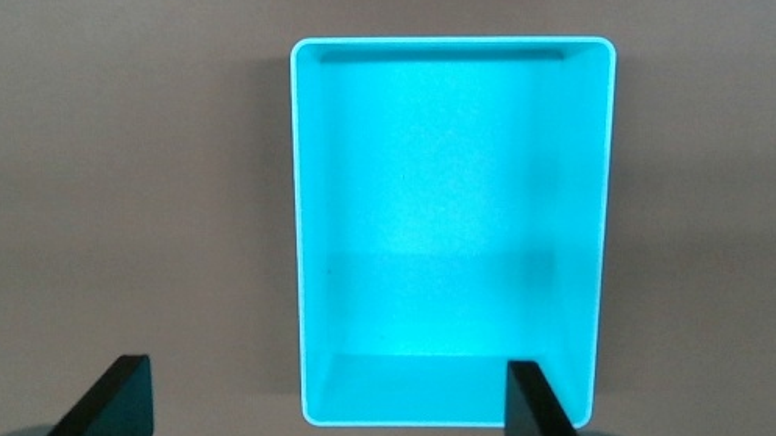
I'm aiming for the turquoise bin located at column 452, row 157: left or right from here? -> Right for the turquoise bin.
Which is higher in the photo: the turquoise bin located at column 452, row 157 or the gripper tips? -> In the photo, the turquoise bin located at column 452, row 157 appears higher than the gripper tips.
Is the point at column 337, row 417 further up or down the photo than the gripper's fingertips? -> The point at column 337, row 417 is further down in the photo.
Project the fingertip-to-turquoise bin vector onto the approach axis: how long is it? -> Approx. 0.397 metres.
